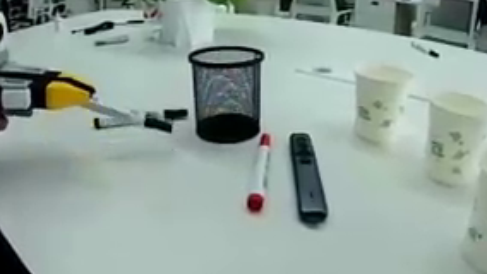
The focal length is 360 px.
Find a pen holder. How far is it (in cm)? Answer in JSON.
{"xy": [223, 71], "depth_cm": 38.8}
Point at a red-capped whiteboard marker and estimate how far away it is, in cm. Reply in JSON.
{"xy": [258, 185], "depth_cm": 32.9}
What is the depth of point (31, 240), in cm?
25.7
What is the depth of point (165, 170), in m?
0.37
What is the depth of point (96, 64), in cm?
79.0
